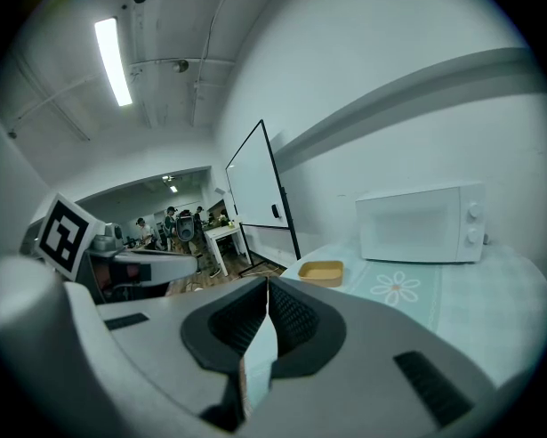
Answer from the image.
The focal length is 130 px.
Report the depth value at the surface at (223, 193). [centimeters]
Maybe 289.9 centimeters.
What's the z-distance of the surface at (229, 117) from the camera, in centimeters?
The depth is 167.7 centimeters.
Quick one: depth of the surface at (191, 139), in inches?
91.9 inches, roughly.
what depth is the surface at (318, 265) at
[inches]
The surface at (318, 265) sits about 20.8 inches away.
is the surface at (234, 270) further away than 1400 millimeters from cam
Yes.
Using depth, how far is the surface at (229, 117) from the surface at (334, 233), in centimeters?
They're about 212.1 centimeters apart.
